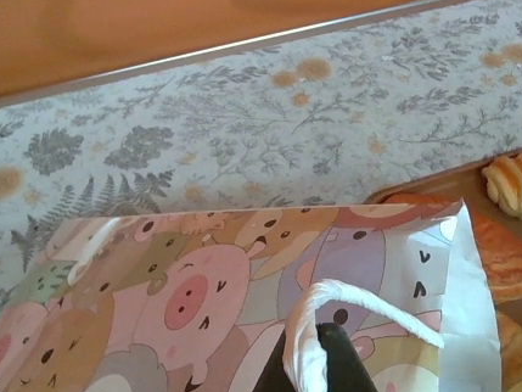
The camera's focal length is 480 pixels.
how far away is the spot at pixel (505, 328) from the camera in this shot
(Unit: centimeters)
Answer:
Its depth is about 33.1 centimeters.
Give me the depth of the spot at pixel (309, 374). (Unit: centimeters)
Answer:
7.0 centimeters, roughly.
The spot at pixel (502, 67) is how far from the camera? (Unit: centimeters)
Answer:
I'd say 54.8 centimeters.
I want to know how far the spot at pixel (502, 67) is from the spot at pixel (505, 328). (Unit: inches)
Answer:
That's roughly 13.9 inches.
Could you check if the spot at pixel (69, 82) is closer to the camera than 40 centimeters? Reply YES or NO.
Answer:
NO
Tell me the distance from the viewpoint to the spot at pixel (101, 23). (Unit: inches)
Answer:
Its depth is about 21.9 inches.
